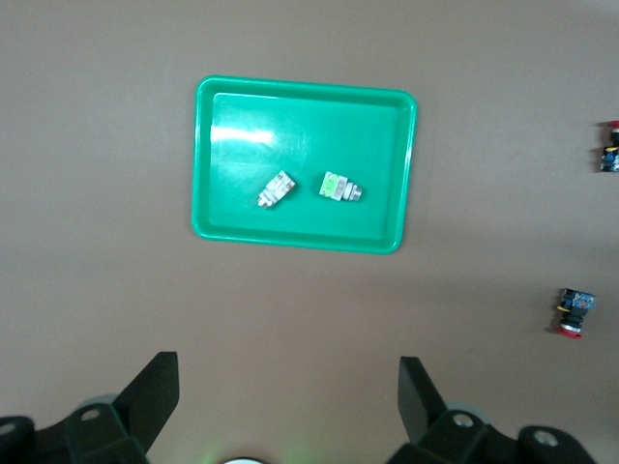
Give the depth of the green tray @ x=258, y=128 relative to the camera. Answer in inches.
The camera is 23.4 inches from the green tray @ x=258, y=128.
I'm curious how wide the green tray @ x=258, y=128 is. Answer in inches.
Approximately 13.2 inches.
